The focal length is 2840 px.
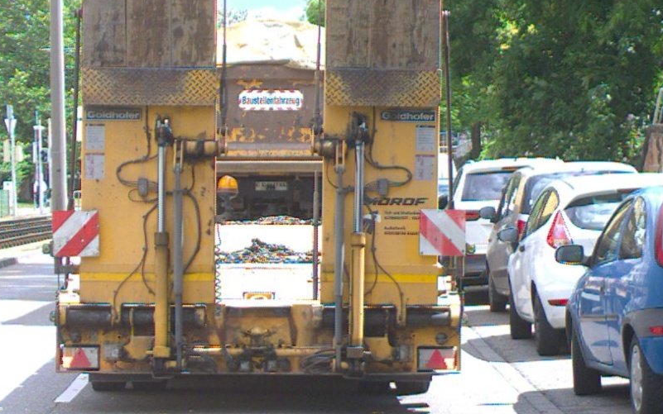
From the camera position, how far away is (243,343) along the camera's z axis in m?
17.4

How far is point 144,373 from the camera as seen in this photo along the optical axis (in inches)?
687

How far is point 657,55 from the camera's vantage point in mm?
40648

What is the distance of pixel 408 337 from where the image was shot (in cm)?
1741

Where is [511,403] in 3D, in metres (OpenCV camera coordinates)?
(1.22, 1.32, 19.13)

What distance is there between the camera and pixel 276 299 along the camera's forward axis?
58.1 feet

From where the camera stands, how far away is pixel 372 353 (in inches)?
676

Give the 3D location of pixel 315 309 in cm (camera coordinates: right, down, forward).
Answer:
(-10, 63, 1744)

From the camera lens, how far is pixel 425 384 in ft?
61.7

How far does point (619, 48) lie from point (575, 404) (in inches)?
881

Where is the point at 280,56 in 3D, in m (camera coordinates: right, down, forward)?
(-0.52, -1.50, 28.42)

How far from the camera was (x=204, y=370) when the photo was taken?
17320 millimetres

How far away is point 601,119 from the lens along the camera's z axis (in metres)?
41.2
